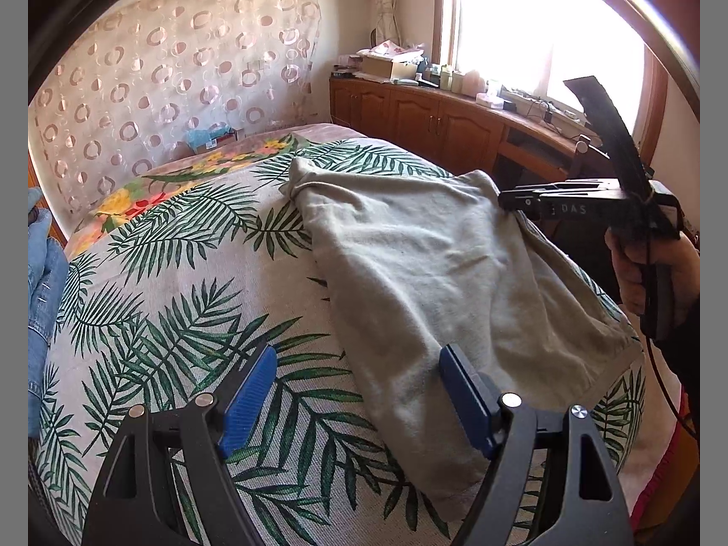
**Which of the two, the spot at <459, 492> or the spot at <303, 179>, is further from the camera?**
the spot at <303, 179>

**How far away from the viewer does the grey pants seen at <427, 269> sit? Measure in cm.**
about 15.6 cm

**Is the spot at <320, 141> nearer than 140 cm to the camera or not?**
yes

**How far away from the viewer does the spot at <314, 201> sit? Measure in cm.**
about 18.0 cm

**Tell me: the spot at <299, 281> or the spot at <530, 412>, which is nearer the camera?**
the spot at <530, 412>

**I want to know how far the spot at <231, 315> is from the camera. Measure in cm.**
about 14.3 cm

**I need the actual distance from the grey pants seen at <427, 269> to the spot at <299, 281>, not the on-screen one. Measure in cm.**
about 8.0 cm

